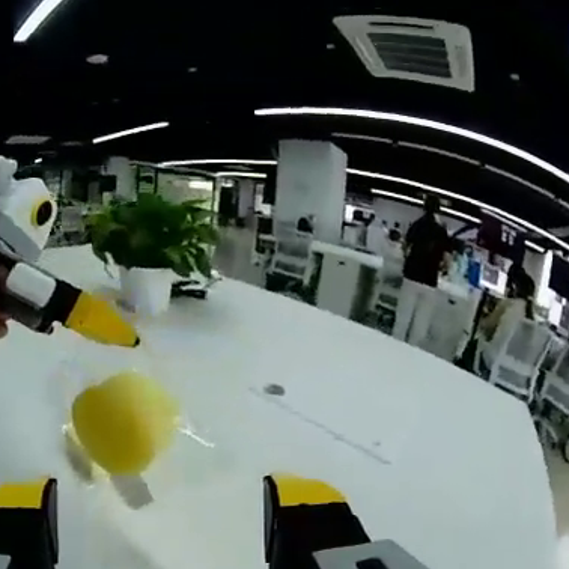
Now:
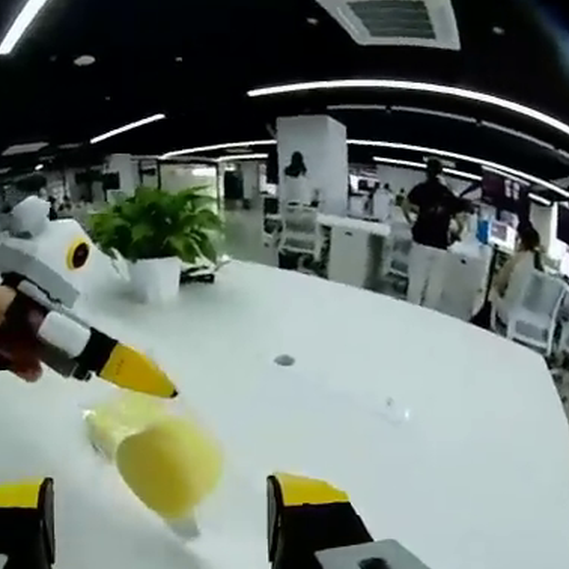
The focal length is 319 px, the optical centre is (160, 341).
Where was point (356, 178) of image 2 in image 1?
[351, 207]
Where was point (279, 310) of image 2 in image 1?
[268, 334]
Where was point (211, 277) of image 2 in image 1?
[202, 293]
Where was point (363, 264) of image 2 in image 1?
[352, 294]
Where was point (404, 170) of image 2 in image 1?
[401, 205]
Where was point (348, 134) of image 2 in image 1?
[349, 163]
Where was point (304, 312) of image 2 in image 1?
[294, 339]
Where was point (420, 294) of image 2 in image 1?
[406, 330]
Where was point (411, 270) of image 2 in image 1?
[399, 305]
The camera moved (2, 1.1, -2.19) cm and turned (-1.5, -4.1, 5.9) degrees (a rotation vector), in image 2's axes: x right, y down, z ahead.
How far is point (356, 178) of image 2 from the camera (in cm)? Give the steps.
Same point in image 1: (351, 207)
Lens distortion: too large to triangulate
Estimated depth: about 452.1 cm
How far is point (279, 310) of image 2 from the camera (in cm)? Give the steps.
Same point in image 1: (268, 334)
Lens distortion: too large to triangulate
Estimated depth: about 77.6 cm
